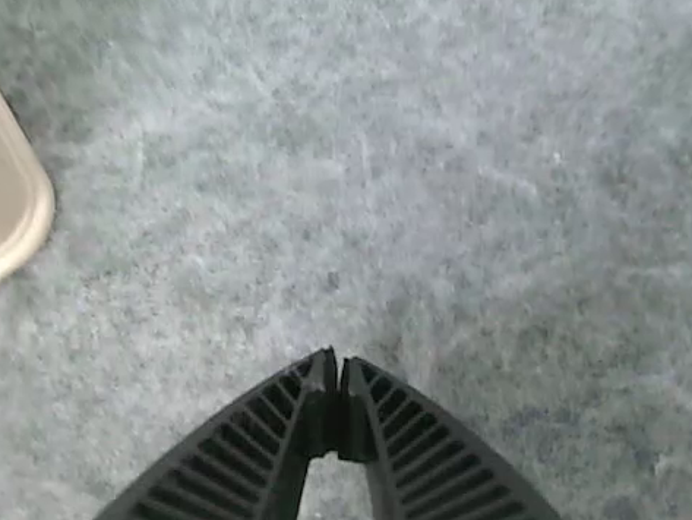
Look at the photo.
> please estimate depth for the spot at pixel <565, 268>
146 mm
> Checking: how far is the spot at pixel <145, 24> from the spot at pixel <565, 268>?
136 mm
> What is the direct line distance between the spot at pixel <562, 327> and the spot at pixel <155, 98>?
123 mm
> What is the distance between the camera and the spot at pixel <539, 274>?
147 mm
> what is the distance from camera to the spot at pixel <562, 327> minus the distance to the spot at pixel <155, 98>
-43 mm
